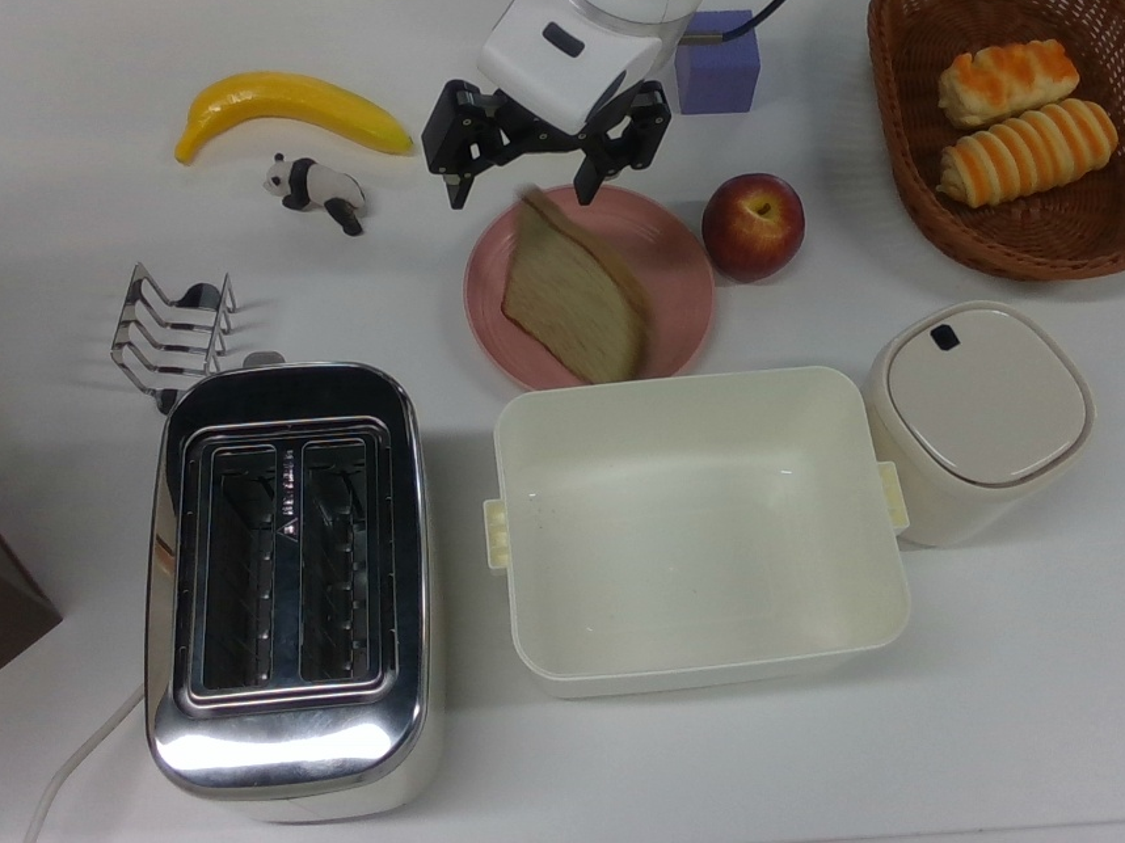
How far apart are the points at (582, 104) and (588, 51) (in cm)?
2.8
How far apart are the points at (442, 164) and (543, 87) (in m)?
0.150
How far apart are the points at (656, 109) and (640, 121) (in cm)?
1.5
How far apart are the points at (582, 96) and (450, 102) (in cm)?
13.1
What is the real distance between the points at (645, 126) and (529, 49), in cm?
16.6
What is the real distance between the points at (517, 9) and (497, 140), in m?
0.144
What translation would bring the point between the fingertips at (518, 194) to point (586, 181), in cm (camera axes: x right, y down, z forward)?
4.6, -0.9, -0.2
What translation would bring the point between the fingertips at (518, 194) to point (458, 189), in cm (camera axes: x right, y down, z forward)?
-3.7, 0.2, -3.5
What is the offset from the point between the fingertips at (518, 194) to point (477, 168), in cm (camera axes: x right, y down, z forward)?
-2.3, -0.7, -6.0
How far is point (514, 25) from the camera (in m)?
0.583
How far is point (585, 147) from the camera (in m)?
0.725
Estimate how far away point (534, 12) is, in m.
0.586
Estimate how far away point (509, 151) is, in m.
0.710
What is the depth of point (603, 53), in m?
0.586
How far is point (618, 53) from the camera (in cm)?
58.8
